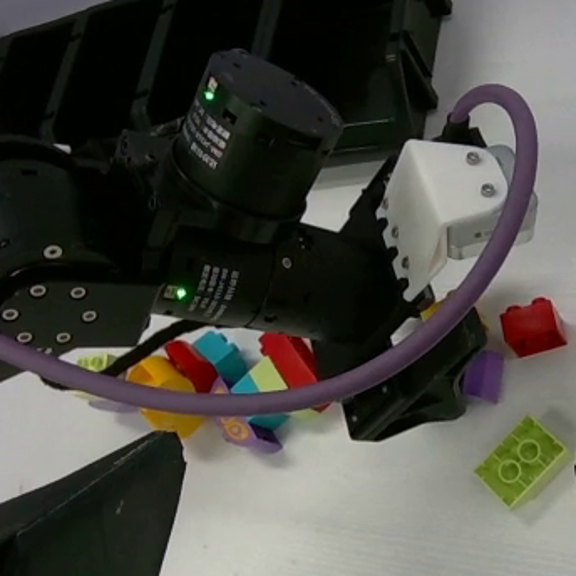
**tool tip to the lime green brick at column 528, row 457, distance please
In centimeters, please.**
25.1

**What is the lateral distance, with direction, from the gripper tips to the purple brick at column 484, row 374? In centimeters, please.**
6.6 right

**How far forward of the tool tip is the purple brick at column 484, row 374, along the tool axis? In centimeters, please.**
17.8

